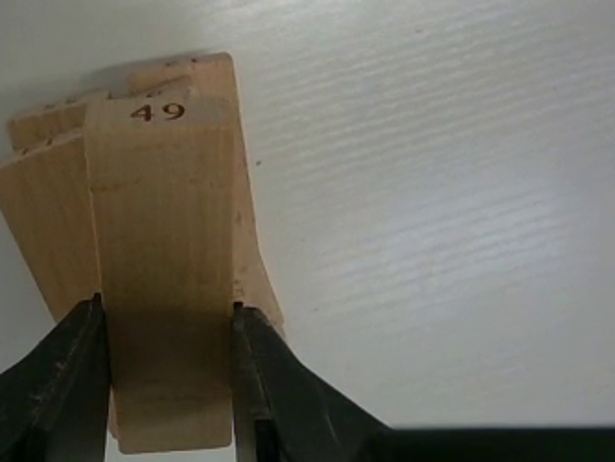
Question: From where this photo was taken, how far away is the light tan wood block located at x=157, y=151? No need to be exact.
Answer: Around 0.12 m.

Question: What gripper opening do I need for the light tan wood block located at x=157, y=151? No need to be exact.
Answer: The light tan wood block located at x=157, y=151: about 0.02 m.

